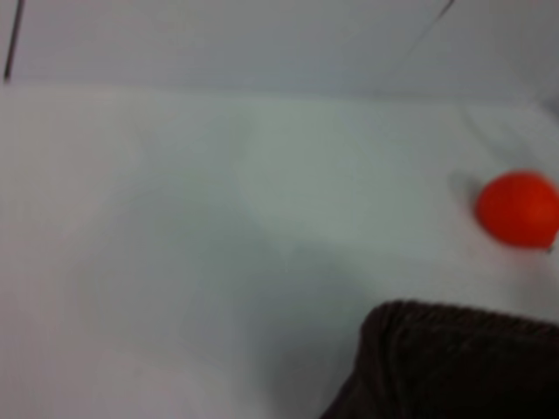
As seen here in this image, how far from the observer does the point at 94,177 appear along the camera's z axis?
1.143 feet

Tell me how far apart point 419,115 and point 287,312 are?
0.335m

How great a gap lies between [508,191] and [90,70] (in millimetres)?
360

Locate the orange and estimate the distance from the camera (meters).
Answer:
(517, 210), 0.464 meters

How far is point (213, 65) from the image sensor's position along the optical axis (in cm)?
43.4

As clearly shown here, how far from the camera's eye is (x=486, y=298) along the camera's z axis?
44.2 centimetres

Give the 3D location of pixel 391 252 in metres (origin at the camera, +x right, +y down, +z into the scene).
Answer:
(0.094, 0.033, 0.426)

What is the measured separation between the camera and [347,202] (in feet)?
1.448

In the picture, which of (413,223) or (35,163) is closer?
(35,163)

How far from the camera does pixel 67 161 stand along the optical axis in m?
0.348

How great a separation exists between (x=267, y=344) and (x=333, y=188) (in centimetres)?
16.6

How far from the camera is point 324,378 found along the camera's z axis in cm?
32.7

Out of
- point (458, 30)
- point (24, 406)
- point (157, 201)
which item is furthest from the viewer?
point (458, 30)

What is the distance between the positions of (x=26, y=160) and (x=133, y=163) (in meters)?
0.066

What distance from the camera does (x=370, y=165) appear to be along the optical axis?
1.607ft

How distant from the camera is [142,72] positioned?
41.0cm

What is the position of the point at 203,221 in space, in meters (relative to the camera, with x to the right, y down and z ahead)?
(-0.048, 0.006, 0.363)

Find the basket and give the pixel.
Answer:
(454,361)

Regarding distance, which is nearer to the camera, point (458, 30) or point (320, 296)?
point (320, 296)
